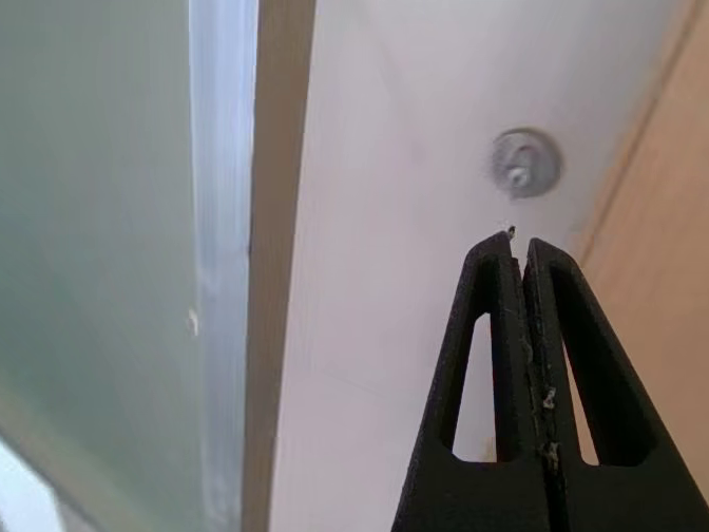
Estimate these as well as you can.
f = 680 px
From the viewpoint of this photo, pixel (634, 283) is 318 millimeters away.
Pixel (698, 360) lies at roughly 321 millimeters from the camera.
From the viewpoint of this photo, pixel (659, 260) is 304 millimeters away.
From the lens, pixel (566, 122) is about 464 millimeters away.
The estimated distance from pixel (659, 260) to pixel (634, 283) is 19 millimeters.
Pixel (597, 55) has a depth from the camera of 428 millimeters.
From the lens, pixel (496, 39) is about 458 millimeters away.
